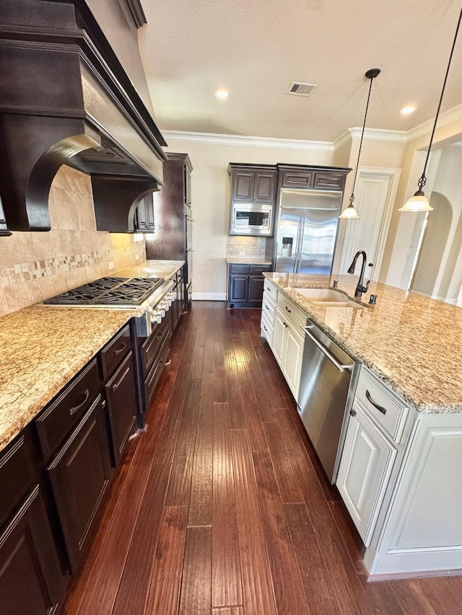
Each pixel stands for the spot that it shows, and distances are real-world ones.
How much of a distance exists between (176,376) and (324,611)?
6.19 feet

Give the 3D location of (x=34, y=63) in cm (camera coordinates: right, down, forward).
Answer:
(-77, -95, 99)

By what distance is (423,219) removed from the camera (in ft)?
14.0

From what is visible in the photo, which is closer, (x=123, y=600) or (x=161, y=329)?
(x=123, y=600)

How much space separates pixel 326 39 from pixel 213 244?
329cm

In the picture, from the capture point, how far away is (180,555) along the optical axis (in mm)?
1182

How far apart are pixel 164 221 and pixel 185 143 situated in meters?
1.89

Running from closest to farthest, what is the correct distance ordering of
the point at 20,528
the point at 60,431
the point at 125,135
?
the point at 20,528
the point at 60,431
the point at 125,135

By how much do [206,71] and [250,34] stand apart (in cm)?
71

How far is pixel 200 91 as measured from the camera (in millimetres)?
3201

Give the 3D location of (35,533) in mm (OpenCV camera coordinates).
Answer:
(-584, 673, 755)

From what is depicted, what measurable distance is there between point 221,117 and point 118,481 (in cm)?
467

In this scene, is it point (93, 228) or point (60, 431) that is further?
point (93, 228)

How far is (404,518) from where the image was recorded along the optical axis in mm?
1011

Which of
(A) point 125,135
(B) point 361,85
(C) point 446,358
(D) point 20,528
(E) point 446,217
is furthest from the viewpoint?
(E) point 446,217

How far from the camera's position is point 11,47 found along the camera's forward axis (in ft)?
3.18

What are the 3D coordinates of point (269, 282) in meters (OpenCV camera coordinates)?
(0.47, -0.30, 3.06)

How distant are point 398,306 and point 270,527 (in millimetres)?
1683

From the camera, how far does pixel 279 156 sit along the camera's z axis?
4797mm

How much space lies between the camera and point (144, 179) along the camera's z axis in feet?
7.23

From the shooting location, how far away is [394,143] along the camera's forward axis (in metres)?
4.34

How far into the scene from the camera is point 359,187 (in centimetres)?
459

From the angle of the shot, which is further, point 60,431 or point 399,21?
point 399,21
